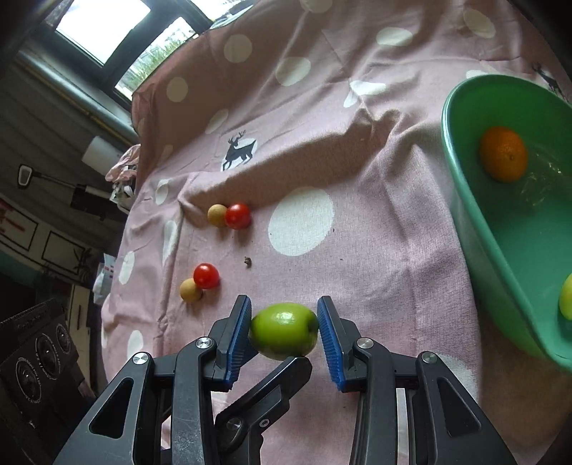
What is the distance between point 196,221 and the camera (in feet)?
0.89

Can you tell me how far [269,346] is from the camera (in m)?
0.10

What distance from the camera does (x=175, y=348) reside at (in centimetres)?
20.4

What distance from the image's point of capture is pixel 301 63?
0.938 ft

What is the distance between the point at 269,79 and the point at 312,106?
13.7 centimetres

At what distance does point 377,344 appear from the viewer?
74 millimetres

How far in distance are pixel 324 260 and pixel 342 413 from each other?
0.391 ft

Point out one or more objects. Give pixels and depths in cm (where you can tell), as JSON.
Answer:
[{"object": "tan ball", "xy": [217, 215], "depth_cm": 24.1}, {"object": "green bowl", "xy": [475, 222]}, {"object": "green fruit", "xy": [284, 330], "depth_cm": 9.8}, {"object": "pink spotted cloth", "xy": [357, 150], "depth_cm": 17.9}, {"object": "cherry tomato", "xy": [237, 216], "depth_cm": 22.1}, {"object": "orange", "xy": [503, 153]}]

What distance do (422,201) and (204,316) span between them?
0.23 meters

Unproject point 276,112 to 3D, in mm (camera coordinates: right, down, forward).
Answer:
(-13, -207, 299)

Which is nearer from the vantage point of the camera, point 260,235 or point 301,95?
point 260,235

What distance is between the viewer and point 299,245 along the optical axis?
19.2 cm

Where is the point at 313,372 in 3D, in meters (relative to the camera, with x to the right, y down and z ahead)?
(0.020, 0.092, 0.140)

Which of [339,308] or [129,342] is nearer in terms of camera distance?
[339,308]

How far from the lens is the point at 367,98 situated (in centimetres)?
17.4

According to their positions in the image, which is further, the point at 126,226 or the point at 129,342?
the point at 126,226

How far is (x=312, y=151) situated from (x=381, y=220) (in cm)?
9.3

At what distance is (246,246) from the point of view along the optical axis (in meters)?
0.23
